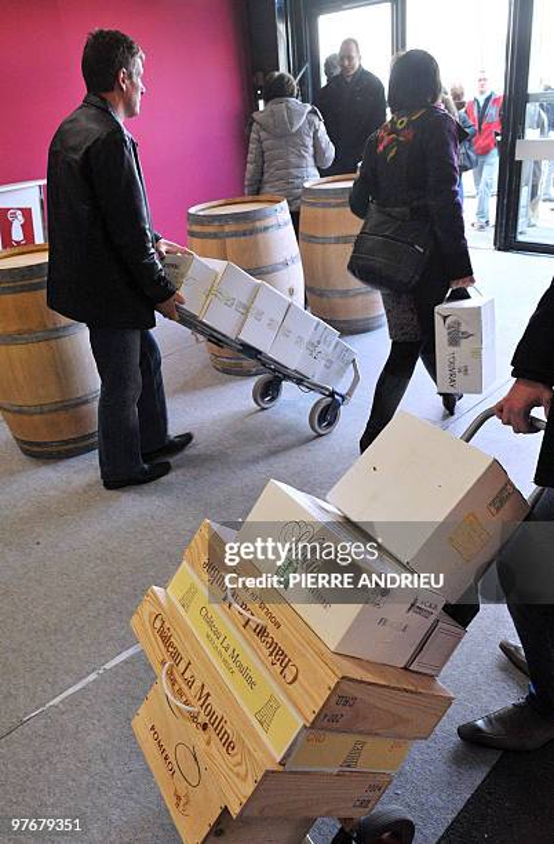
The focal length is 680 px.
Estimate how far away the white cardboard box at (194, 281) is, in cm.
277.3
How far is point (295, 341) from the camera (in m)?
3.05
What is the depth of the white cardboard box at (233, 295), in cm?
282.2
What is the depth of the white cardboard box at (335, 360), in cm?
326.4
